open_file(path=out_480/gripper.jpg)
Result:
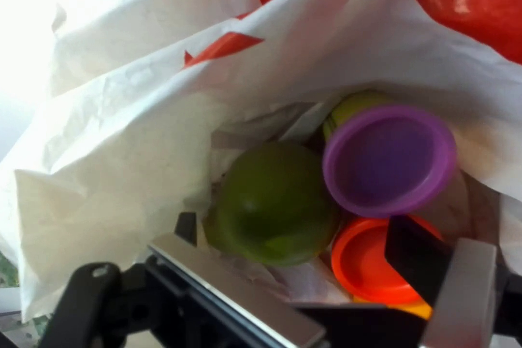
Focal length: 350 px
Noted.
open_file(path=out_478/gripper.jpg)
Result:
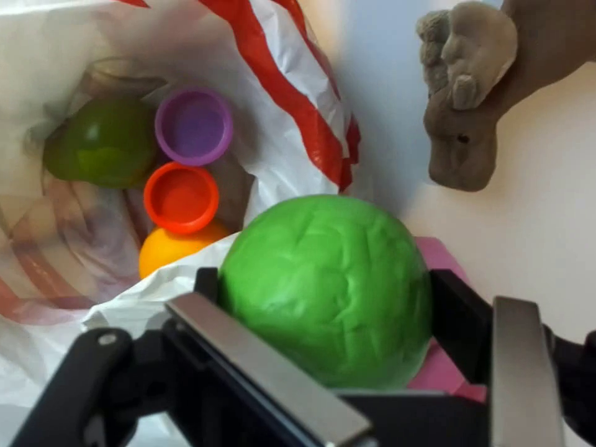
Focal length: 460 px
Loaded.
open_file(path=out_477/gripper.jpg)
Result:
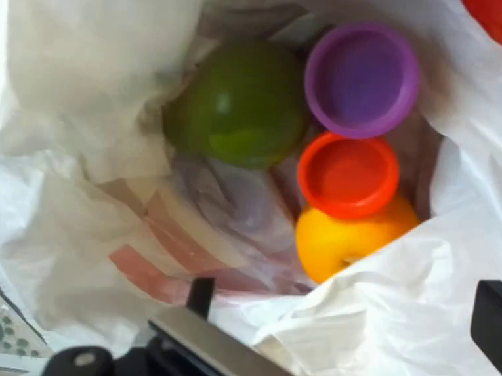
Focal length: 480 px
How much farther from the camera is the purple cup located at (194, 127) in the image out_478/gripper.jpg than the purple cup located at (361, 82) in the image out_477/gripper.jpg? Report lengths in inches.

3.1 inches.

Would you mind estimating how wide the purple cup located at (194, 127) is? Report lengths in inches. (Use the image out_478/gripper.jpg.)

2.0 inches.

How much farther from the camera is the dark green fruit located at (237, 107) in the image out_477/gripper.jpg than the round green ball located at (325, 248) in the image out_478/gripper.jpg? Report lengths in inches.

3.7 inches.

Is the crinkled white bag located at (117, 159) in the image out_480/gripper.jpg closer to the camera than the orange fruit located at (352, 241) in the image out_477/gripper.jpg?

Yes.

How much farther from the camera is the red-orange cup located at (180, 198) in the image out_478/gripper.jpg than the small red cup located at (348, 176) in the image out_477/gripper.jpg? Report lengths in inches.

2.5 inches.

